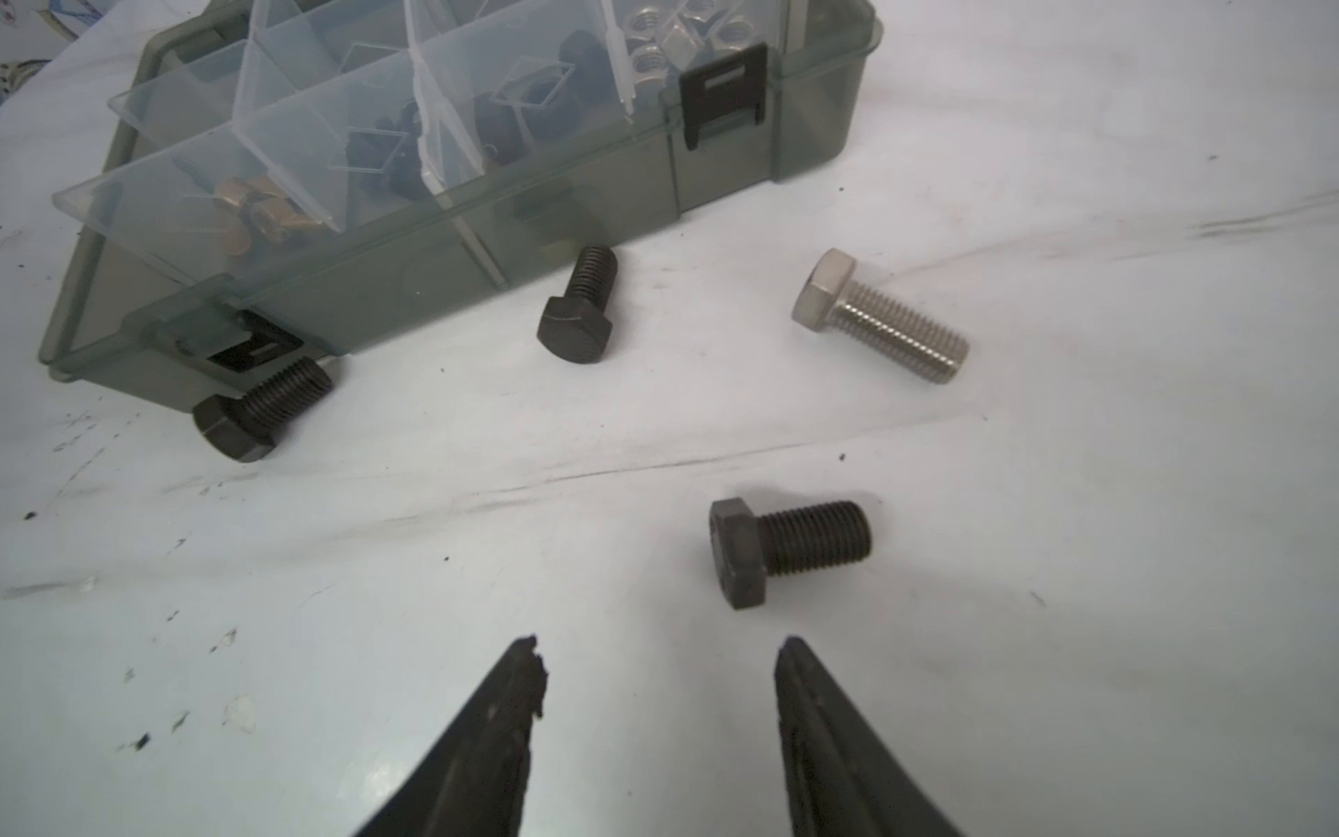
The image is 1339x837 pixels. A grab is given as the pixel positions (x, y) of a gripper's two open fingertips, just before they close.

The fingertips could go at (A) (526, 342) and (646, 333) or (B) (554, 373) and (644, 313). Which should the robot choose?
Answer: A

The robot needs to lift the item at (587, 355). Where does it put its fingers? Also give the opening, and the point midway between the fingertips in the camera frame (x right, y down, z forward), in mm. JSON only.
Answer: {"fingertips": [[573, 389], [594, 300]], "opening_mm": 35, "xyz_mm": [-25, -18, 171]}

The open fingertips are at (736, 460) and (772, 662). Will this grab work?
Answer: Yes

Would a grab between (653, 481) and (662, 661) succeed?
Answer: No

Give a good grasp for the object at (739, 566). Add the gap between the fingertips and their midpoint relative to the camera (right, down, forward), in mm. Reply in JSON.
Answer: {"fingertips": [[776, 465], [806, 652]], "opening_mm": 47, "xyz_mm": [39, 41, 131]}

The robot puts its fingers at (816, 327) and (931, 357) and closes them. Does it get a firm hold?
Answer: No

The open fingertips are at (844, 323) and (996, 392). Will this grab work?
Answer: No

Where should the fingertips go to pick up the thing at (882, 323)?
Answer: [[847, 381], [906, 292]]

